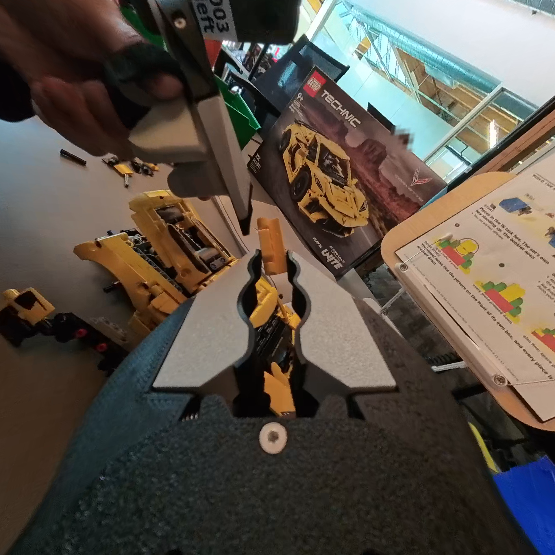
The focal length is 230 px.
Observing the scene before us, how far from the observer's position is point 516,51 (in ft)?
8.852

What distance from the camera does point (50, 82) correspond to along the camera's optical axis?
0.458 feet

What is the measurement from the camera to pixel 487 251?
360 mm

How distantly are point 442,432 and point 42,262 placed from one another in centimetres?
26.9

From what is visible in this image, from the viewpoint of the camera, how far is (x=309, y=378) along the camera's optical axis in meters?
0.071

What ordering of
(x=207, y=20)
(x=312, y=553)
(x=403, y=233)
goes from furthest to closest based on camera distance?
(x=403, y=233), (x=207, y=20), (x=312, y=553)

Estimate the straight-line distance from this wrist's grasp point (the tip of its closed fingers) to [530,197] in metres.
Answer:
0.451

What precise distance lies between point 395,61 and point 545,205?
18.183 ft

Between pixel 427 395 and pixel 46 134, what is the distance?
0.426 meters

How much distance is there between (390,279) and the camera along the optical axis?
3452mm

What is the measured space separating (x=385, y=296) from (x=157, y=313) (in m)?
3.045

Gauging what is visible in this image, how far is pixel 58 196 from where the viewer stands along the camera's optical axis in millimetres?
234

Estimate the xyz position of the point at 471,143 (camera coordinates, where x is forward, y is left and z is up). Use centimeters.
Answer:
(346.7, -288.5, 199.5)

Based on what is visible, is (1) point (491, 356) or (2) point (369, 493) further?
(1) point (491, 356)

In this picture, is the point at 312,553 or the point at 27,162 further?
the point at 27,162

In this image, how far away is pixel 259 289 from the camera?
0.229 m

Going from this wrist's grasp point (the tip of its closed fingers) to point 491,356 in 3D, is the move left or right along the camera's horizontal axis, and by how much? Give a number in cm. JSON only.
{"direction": "right", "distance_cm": 29.6}

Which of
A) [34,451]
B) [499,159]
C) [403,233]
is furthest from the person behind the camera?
[499,159]

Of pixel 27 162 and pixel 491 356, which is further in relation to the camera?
pixel 491 356

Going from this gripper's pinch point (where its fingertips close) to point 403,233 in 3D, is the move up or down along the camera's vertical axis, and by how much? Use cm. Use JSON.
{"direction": "up", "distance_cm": 6.3}

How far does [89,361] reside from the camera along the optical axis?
16.8cm

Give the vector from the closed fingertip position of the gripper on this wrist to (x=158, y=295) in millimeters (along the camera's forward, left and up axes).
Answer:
(30, 92, -29)

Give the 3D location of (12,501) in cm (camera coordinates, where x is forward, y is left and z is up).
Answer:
(11.5, 13.1, -11.1)

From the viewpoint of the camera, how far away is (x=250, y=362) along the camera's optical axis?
0.072 meters

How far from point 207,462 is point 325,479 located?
23 millimetres

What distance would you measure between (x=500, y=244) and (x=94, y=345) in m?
0.513

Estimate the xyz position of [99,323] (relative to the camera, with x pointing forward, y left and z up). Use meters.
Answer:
(0.171, 0.131, -0.034)
